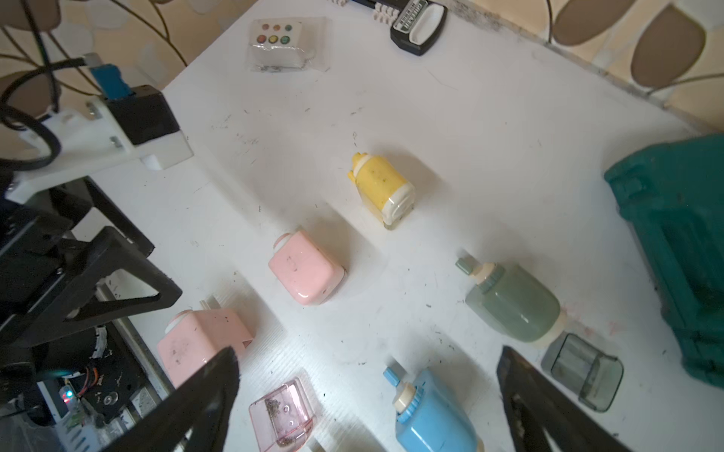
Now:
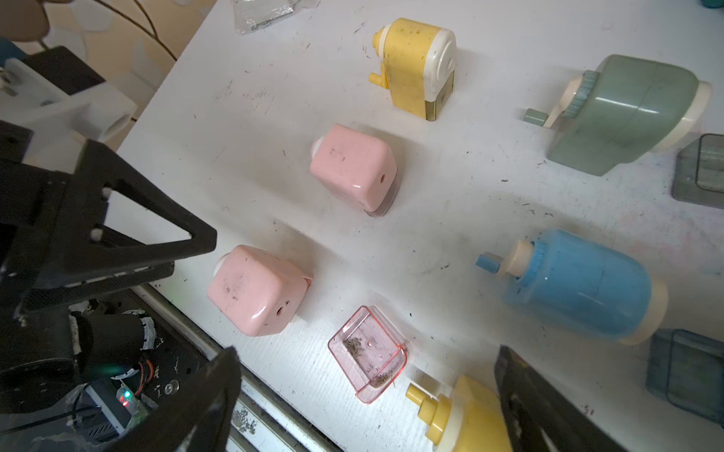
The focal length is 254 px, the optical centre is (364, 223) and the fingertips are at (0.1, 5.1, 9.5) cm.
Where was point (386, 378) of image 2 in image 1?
[291, 441]
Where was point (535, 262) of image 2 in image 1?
[410, 409]
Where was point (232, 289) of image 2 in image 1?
[177, 352]
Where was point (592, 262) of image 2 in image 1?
[440, 433]
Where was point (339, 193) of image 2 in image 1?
[288, 290]
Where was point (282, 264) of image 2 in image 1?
[228, 326]
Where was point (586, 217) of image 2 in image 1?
[477, 360]
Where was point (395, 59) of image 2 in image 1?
[363, 189]
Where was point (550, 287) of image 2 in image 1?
[410, 440]
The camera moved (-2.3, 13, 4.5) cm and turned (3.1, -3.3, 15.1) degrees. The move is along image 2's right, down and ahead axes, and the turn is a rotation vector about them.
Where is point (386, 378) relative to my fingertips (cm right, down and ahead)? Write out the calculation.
Same point in image 1: (291, 441)
Lens distortion: small, but non-square pixels can throw off triangulation
Depth ≈ 24.1 cm
Right of the camera ≈ 2.0 cm
Down from the camera ≈ 13.8 cm
From the fingertips = (right, down, depth) − fingertips = (2.0, 13.8, 24.1) − (0.1, 5.1, 9.5) = (1.9, 8.7, 14.6) cm
Between the fingers? no
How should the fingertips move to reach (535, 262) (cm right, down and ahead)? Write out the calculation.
Same point in image 1: (410, 409)
Lens distortion: small, but non-square pixels can throw off triangulation
Depth ≈ 17.4 cm
Right of the camera ≈ 11.7 cm
Down from the camera ≈ 2.5 cm
From the fingertips = (right, down, depth) − fingertips = (11.7, 2.5, 17.4) − (0.1, 5.1, 9.5) = (11.6, -2.6, 7.9) cm
Between the fingers? no
